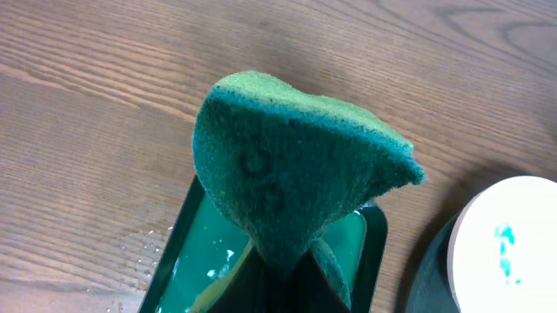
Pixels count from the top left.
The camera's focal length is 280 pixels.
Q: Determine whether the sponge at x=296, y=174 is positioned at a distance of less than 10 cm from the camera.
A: yes
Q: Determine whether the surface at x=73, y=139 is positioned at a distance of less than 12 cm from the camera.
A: no
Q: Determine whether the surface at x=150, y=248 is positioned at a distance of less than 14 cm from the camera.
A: no
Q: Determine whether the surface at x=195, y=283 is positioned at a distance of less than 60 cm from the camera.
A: yes
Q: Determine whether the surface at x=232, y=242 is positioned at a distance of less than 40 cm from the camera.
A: yes
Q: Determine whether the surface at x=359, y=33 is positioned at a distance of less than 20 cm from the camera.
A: no
